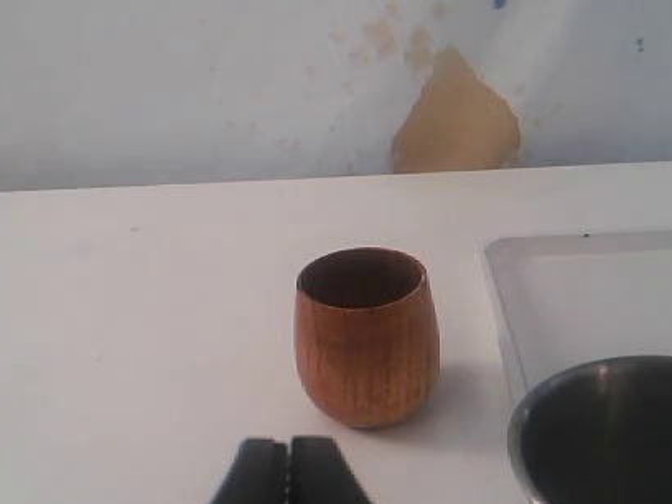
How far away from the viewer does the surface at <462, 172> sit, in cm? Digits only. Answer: 73.2
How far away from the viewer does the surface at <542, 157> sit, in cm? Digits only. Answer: 74.6
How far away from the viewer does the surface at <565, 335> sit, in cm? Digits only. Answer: 48.3
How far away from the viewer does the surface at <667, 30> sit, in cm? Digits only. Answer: 68.9
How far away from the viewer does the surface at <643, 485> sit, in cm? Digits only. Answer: 28.5
